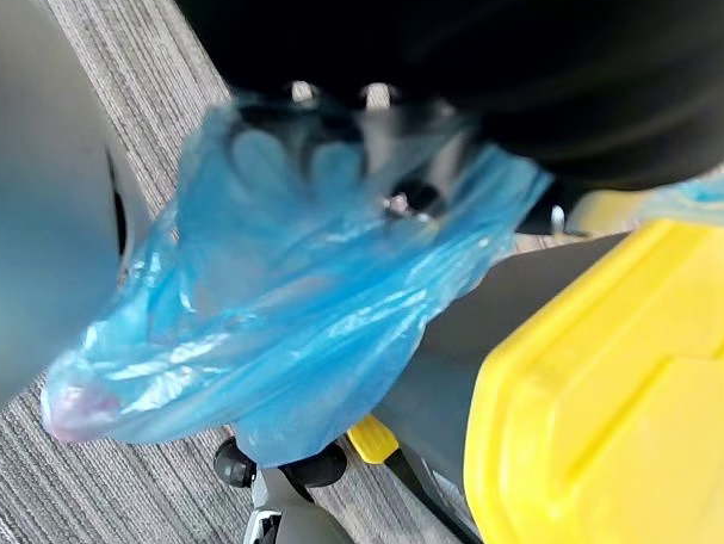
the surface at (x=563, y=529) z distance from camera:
17.8 centimeters.
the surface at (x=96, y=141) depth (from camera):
6.5 centimeters.
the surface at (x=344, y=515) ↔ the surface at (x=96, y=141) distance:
67.4 centimeters.
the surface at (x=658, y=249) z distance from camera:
24.9 centimeters.
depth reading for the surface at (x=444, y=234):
7.5 centimeters.
